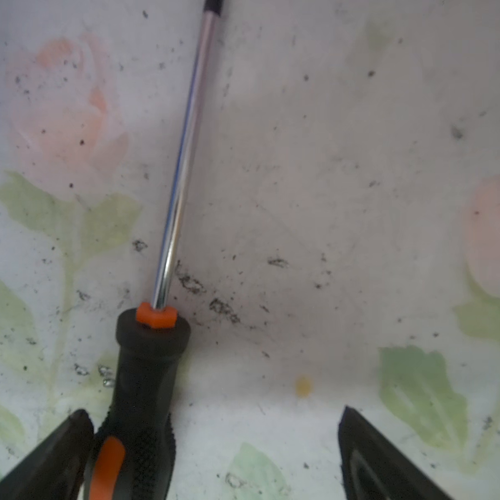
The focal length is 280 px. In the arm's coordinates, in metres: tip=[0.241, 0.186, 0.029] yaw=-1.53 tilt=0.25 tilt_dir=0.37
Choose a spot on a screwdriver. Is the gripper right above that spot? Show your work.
Screwdriver: pixel (131, 455)
Spot straight below the gripper: (216, 382)
Gap right in the image ≈ -0.025 m
Gap up in the image ≈ -0.007 m
Image right, in the arm's axes = (cos(yaw), sin(yaw)) = (cos(-1.53), sin(-1.53)) = (0.041, -0.999)
Image up, in the arm's axes = (-sin(yaw), cos(yaw)) = (0.999, 0.041)
Move = gap right × image right + gap up × image up = -0.025 × (0.041, -0.999) + (-0.007) × (0.999, 0.041) = (-0.008, 0.025) m
New position = tip + move = (0.241, 0.186) + (-0.008, 0.025) = (0.233, 0.211) m
Length of the move = √((-0.008)² + 0.025²) = 0.026 m
Lined up (within 0.02 m)? 0.026 ≥ 0.02, so no
